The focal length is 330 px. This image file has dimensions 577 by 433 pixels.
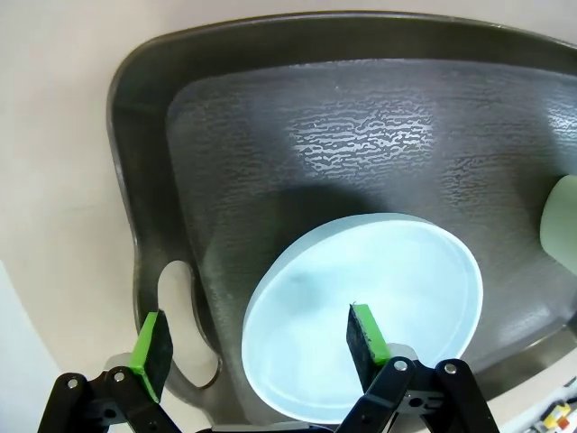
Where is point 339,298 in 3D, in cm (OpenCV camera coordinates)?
(2.5, 3.6, 14.9)

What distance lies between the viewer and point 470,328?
0.456ft

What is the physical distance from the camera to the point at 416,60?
0.148 metres

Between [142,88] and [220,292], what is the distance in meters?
0.113

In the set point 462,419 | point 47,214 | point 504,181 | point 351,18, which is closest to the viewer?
point 462,419

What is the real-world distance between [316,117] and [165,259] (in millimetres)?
100

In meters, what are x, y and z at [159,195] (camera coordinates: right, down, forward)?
(-0.060, -0.012, 0.147)

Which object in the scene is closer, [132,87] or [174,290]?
[132,87]

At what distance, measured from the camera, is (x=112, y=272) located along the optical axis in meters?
0.171

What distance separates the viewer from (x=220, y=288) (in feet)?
0.577

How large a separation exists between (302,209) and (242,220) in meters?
0.031

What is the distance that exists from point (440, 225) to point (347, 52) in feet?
0.365

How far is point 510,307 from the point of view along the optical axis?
21.7cm

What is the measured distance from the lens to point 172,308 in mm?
169

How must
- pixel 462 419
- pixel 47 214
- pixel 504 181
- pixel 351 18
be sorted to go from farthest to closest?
pixel 504 181 > pixel 47 214 > pixel 351 18 > pixel 462 419

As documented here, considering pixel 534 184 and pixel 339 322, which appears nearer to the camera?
pixel 339 322

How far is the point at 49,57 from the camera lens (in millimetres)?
126

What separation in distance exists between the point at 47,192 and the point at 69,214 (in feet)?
0.063

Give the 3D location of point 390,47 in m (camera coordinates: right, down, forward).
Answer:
(0.051, -0.084, 0.138)

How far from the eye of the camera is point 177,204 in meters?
0.157

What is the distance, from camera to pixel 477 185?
0.176m

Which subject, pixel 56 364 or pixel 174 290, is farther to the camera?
pixel 56 364

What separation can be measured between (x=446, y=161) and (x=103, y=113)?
186 millimetres
